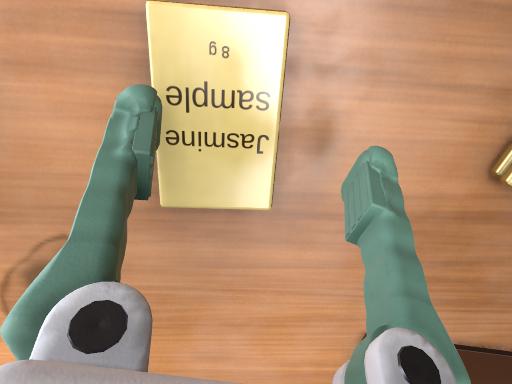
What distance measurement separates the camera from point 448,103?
6.90 inches

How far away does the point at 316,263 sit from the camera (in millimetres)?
218

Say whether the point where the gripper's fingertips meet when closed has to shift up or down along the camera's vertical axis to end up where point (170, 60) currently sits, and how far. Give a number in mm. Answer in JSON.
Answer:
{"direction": "up", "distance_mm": 45}

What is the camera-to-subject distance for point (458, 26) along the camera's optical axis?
159mm

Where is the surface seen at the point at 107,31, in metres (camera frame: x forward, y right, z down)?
(0.150, -0.074, -0.080)

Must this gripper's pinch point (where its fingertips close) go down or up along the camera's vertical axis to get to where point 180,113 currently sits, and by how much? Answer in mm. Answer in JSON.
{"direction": "up", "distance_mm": 22}

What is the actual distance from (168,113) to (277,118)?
59mm

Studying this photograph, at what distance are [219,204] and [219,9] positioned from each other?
0.104m

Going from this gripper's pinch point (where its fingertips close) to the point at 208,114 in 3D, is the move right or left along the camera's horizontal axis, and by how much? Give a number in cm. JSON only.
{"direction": "left", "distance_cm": 2.8}

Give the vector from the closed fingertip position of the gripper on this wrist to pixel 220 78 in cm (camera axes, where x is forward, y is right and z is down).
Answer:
(2.0, -2.0, -3.8)

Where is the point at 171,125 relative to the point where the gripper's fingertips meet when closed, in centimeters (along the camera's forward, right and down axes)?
(2.9, -4.8, -1.6)

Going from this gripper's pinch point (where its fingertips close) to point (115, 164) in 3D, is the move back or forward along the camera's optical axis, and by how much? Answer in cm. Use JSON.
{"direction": "back", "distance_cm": 4.7}

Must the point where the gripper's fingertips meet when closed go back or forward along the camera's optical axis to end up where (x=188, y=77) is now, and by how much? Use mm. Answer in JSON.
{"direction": "forward", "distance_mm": 19}

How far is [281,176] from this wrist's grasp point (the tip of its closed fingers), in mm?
57

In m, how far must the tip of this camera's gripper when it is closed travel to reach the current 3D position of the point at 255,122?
0.036

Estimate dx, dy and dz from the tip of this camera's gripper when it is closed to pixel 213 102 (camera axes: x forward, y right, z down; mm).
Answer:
(25, -25, -27)

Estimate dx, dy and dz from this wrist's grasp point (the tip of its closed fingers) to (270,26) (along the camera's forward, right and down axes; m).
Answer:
(0.012, 0.005, -0.060)

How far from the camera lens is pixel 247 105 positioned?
0.161 metres

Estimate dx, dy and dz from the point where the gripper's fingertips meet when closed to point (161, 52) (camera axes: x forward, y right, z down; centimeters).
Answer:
(1.4, -4.9, -4.8)
